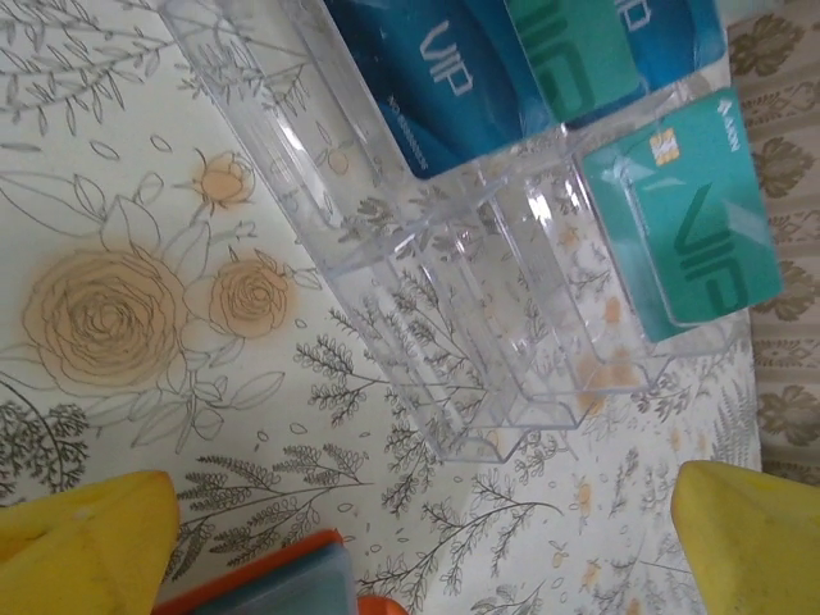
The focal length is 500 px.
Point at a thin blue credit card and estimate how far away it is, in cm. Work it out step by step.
Position in the image: (442, 64)
Opposite edges: (370, 92), (515, 32)
Size in pixels = √((515 − 370)² + (92 − 32)²) = 157 px
Physical size ≈ 5.1 cm
Distance = focal length × physical size ÷ size in pixels = 500 × 5.1 ÷ 157 = 16.2 cm
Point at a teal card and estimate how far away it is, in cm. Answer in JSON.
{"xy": [675, 192], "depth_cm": 18.3}
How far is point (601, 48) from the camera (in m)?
0.155
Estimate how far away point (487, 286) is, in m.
0.248
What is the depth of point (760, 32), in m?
0.570
